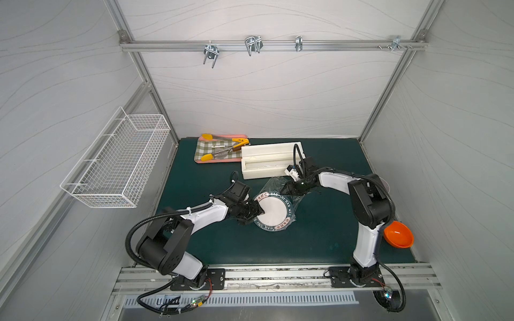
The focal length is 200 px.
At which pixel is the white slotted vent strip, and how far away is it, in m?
(352, 297), 0.713 m
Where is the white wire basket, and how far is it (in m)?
(112, 172), 0.680 m
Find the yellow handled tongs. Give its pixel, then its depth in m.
(237, 144), 1.167 m
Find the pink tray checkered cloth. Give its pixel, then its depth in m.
(219, 149), 1.173 m
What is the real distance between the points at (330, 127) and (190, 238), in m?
1.027
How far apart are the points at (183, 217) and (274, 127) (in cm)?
82.6
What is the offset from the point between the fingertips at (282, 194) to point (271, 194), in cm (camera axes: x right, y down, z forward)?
-5.6, 0.0, 0.8
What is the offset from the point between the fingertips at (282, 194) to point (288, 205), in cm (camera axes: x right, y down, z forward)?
2.4, 4.8, -3.0
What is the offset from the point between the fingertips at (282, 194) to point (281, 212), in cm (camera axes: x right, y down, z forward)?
-1.1, 7.4, -5.0
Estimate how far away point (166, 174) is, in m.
1.110
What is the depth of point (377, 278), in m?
0.743
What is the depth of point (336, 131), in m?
1.236
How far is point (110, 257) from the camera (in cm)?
70.7
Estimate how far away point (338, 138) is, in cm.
127.2
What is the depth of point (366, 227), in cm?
54.5
